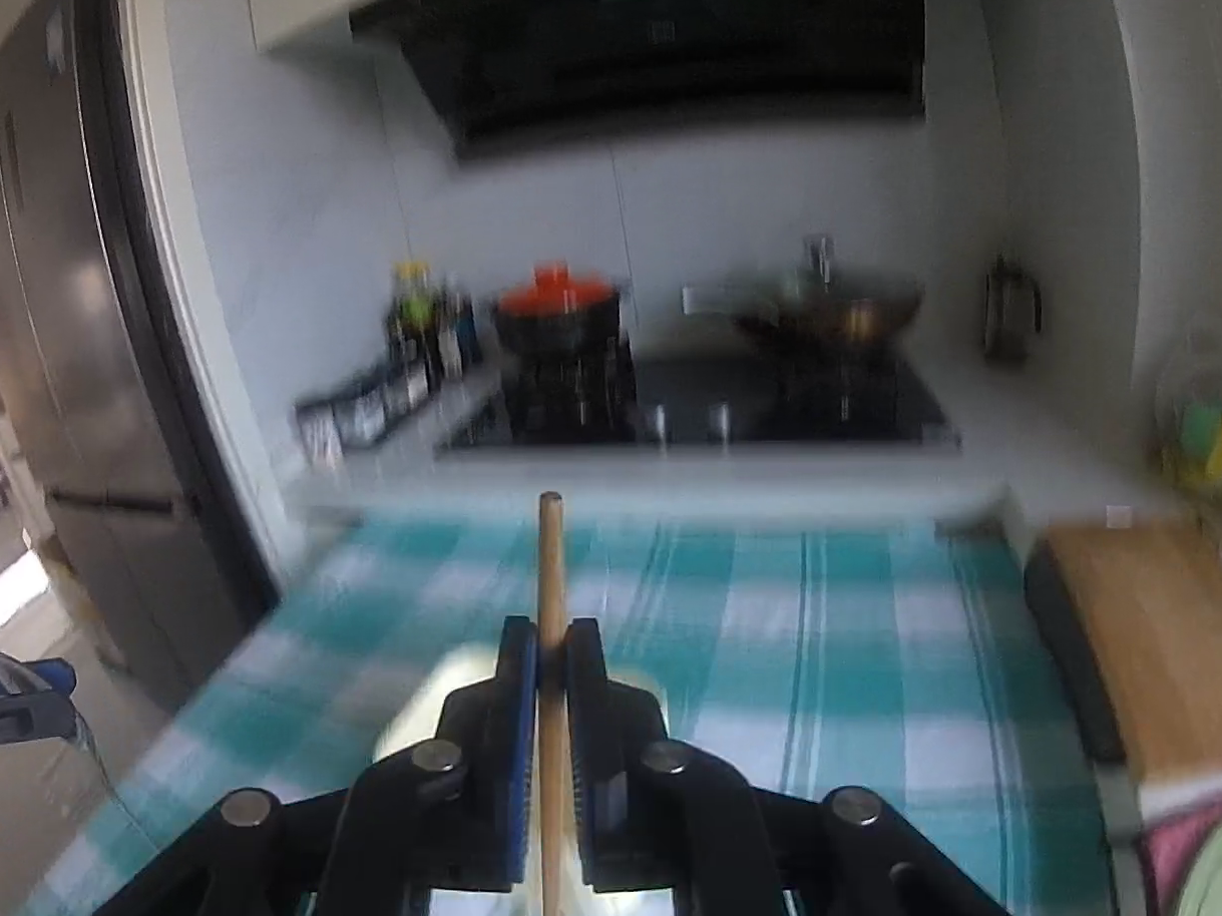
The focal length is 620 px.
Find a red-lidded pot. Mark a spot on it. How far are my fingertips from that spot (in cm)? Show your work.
Where the fingertips would meet: at (551, 639), depth ~ 12.9 cm
Red-lidded pot: at (559, 313), depth ~ 91.5 cm
Ahead = object depth - fingertip depth = 91.5 - 12.9 = 78.6 cm
Right of the fingertips ~ 2.0 cm
Down from the fingertips ~ -27.4 cm
Distance = sqrt(ahead**2 + right**2 + down**2) = sqrt(78.6**2 + 2.0**2 + (-27.4)**2) = 83.3 cm
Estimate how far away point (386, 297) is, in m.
1.21
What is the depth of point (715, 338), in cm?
117.9
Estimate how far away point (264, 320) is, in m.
0.90
